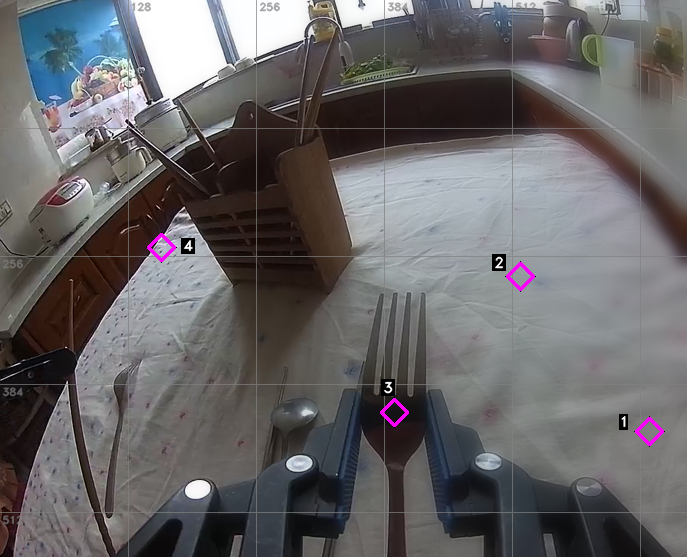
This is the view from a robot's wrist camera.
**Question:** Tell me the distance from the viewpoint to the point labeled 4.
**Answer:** 58.5 cm.

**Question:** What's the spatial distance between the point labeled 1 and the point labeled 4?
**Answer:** Approximately 72.2 cm.

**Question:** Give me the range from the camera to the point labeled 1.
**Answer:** Maybe 12.8 cm.

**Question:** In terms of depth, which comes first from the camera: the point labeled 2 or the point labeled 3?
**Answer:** The point labeled 3 is in front.

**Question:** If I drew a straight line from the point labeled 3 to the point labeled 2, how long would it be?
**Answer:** Best guess: 21.7 cm.

